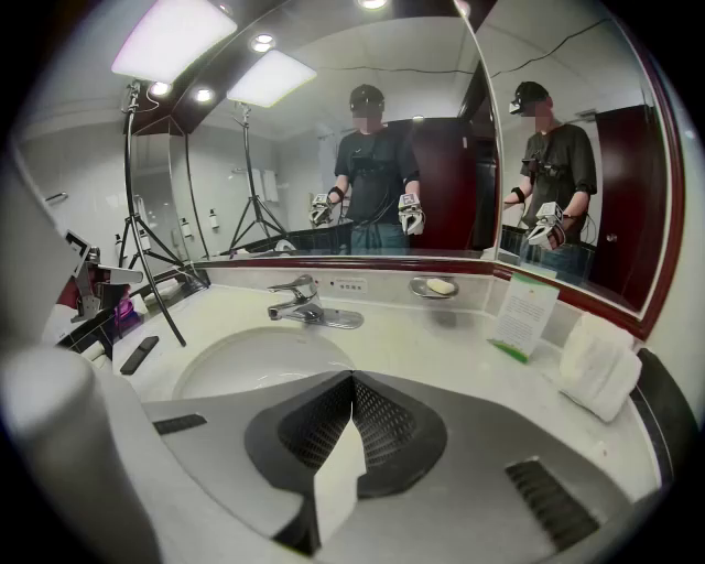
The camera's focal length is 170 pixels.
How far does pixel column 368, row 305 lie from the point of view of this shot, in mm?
About 453 mm.
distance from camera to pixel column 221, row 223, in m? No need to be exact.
Looks like 1.18 m.
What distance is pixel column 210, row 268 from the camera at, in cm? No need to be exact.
Pixel column 210, row 268 sits about 70 cm away.
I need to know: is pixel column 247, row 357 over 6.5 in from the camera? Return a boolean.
True
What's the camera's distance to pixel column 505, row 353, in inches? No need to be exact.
Depth: 10 in.
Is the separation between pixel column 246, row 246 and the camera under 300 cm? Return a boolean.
True
